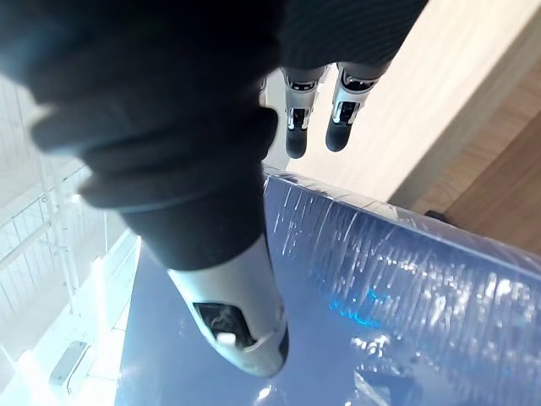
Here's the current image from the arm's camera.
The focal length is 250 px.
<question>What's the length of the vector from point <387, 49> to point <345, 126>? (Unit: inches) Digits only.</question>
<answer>3.5</answer>
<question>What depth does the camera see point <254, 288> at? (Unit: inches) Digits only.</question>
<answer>3.0</answer>
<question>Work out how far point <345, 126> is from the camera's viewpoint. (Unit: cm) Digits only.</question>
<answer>18.5</answer>
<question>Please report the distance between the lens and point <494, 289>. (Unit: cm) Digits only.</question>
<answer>10.5</answer>
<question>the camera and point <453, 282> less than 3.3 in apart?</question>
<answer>no</answer>
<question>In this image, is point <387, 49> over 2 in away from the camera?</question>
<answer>yes</answer>
